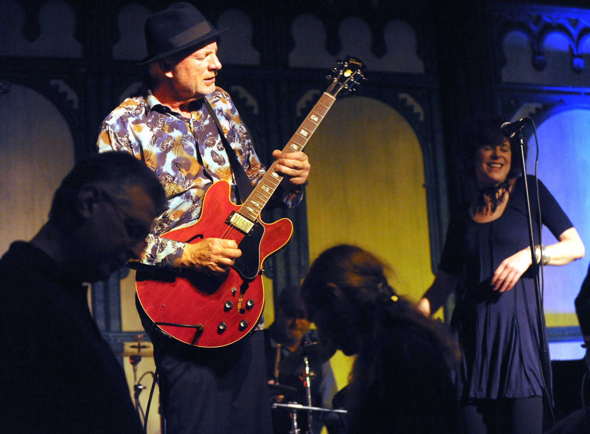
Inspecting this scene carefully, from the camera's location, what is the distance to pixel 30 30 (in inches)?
456

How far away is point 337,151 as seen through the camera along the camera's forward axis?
1271cm

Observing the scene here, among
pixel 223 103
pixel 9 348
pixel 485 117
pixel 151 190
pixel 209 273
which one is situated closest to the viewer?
pixel 9 348

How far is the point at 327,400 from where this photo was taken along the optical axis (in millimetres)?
11484

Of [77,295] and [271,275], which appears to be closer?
[77,295]

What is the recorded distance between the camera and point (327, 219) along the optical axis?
1245cm

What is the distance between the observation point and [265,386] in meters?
5.04

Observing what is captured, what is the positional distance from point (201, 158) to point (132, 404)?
2.44 metres

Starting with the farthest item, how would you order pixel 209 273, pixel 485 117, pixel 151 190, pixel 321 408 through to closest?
pixel 321 408 → pixel 485 117 → pixel 209 273 → pixel 151 190

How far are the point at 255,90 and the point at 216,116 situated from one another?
694 centimetres

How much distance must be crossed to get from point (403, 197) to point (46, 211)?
3.34 meters

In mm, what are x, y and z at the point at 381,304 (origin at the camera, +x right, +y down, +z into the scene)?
(236, 239, 3820)

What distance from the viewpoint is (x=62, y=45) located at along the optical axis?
38.4 feet

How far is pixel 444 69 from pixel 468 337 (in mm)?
6789

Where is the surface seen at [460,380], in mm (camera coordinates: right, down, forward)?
(760, 754, 6434)

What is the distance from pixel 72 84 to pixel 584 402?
638 centimetres

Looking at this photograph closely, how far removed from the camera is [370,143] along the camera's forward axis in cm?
1288

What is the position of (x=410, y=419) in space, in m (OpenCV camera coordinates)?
(0.29, 0.51, 3.54)

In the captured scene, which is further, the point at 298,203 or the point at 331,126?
the point at 331,126

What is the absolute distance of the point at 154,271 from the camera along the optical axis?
4.89m

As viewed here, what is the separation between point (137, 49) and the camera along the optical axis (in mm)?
11984

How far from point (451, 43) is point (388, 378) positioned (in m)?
9.59

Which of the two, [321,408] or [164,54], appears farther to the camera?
[321,408]
